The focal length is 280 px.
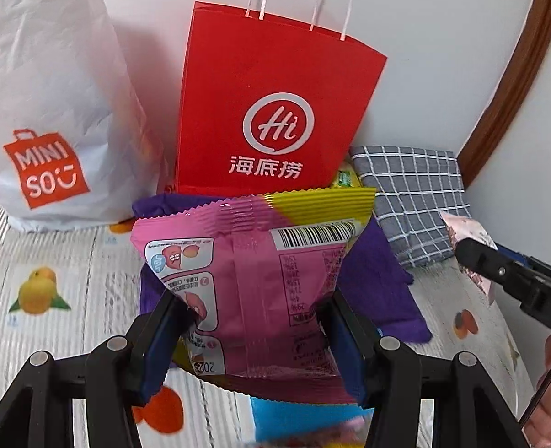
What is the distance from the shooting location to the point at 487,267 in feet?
0.456

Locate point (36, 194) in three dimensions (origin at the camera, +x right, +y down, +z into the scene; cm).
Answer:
(-26.8, -3.2, 23.1)

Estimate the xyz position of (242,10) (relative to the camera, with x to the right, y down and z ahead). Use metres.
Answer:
(-0.036, -0.264, 0.274)

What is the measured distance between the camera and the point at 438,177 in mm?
546

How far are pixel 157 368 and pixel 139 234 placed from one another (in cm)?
6.0

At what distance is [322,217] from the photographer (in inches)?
4.35

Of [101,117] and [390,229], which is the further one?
[390,229]

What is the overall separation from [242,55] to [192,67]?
0.050m

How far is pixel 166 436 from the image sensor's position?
0.191 meters

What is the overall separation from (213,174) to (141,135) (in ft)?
0.341

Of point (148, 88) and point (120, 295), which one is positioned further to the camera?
point (148, 88)

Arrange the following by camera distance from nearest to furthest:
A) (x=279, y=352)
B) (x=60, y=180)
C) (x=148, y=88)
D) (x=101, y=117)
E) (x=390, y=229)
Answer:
(x=279, y=352)
(x=101, y=117)
(x=60, y=180)
(x=148, y=88)
(x=390, y=229)

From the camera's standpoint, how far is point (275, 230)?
0.104m

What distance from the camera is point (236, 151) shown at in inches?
12.88

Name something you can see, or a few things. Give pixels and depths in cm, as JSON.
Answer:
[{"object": "upright red paper bag", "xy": [272, 100], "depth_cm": 28.4}, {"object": "fruit-print bed cover", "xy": [43, 265], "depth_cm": 25.4}]

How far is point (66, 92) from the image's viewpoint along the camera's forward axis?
6.61 inches

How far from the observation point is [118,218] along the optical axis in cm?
32.3

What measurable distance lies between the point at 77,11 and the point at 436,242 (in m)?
0.593
